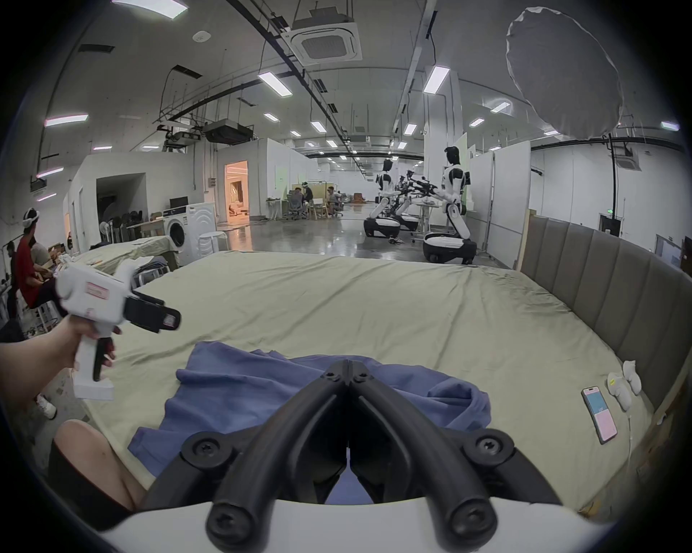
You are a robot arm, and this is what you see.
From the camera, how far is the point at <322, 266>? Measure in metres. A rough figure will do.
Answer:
Estimated at 0.95m.
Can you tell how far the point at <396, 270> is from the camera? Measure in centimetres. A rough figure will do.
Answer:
Its depth is about 91cm.
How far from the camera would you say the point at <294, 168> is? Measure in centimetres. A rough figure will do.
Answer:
Close to 791cm.
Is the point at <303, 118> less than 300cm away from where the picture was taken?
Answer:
no
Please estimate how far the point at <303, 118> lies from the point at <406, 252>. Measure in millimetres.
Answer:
Somewhere around 7834mm.
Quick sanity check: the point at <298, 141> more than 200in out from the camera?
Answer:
yes
